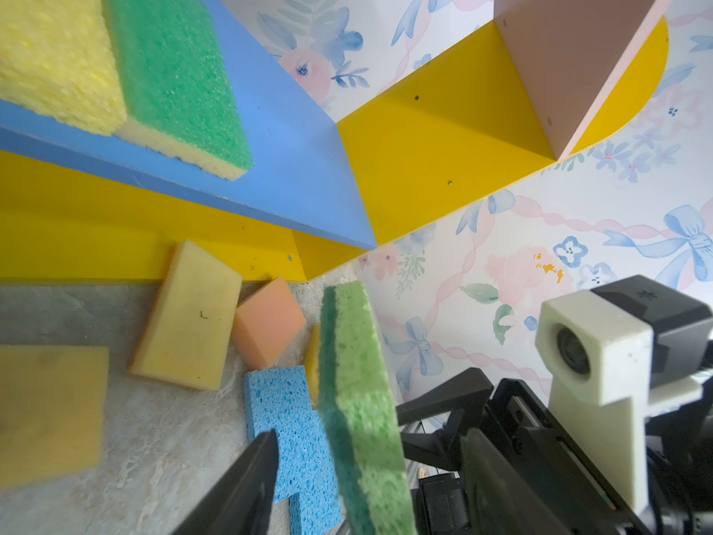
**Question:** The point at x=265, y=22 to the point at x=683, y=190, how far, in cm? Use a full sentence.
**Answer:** Measured in 3D, the distance from the point at x=265, y=22 to the point at x=683, y=190 is 84.0cm.

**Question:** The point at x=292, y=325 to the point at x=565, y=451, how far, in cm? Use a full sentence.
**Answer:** Measured in 3D, the distance from the point at x=292, y=325 to the point at x=565, y=451 is 31.0cm.

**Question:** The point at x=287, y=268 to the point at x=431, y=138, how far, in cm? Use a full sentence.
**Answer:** Measured in 3D, the distance from the point at x=287, y=268 to the point at x=431, y=138 is 27.4cm.

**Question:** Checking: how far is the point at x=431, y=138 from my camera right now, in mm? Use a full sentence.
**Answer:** The distance from the camera to the point at x=431, y=138 is 421mm.

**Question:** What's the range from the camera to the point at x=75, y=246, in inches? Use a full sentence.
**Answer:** The depth of the point at x=75, y=246 is 9.1in.

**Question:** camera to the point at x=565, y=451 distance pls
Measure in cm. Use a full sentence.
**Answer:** In camera coordinates, the point at x=565, y=451 has a depth of 14.2cm.

